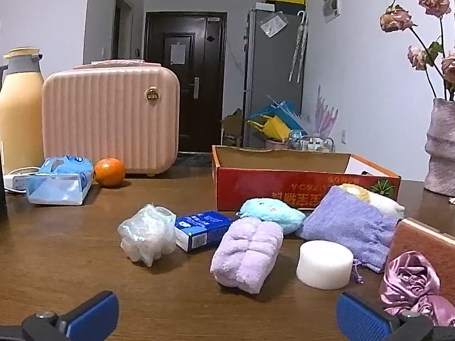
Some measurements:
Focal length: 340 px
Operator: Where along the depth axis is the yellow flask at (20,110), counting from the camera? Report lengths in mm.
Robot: ~667 mm.
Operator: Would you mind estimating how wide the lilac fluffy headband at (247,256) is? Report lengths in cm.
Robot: ~5.8 cm.
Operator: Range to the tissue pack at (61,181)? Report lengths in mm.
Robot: ~528 mm.
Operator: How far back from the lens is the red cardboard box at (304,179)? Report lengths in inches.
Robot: ~21.5 in.
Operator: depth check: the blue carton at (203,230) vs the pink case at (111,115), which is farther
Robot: The pink case.
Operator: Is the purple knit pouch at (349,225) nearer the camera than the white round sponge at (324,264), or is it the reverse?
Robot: The white round sponge.
